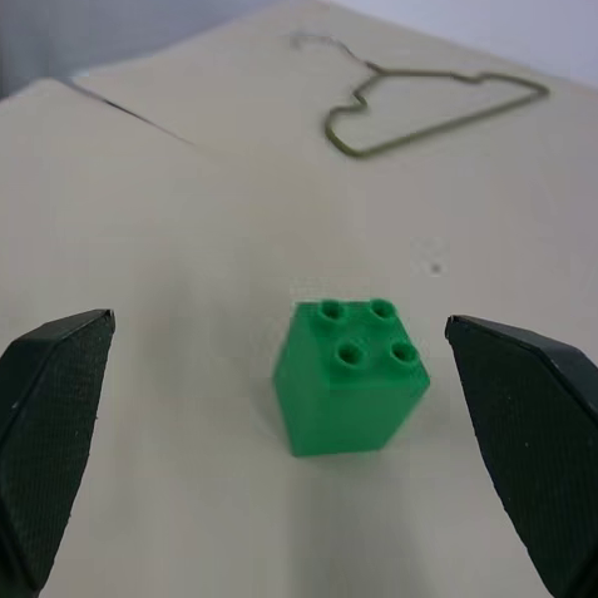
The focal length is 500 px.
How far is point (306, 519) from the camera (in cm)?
13.9
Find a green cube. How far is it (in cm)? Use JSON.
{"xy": [350, 376], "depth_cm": 13.5}
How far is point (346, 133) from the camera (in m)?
0.333
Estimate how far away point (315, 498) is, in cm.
14.5
